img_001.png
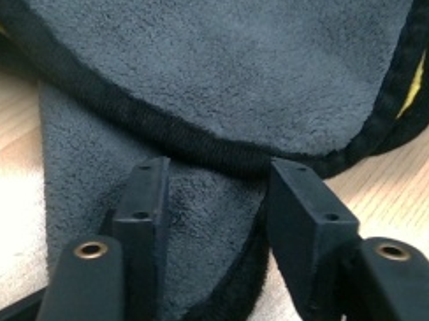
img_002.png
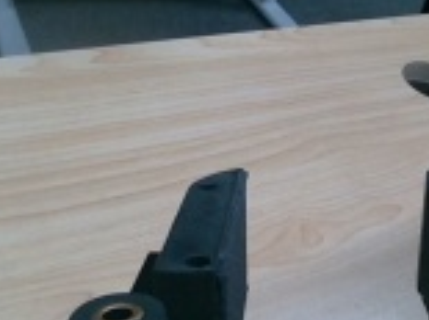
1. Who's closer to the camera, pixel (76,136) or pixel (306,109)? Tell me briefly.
Looks like pixel (76,136).
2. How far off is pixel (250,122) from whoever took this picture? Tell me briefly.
Its depth is about 348 mm.
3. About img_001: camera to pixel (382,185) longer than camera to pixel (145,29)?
Yes
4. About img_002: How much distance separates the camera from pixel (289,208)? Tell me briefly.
299 mm.
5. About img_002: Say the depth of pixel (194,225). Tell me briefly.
I'd estimate 87 mm.
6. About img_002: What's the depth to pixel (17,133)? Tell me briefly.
Roughly 314 mm from the viewpoint.
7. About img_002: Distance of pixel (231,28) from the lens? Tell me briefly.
Somewhere near 1706 mm.
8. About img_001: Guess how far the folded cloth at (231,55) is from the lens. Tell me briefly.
The depth is 122 mm.
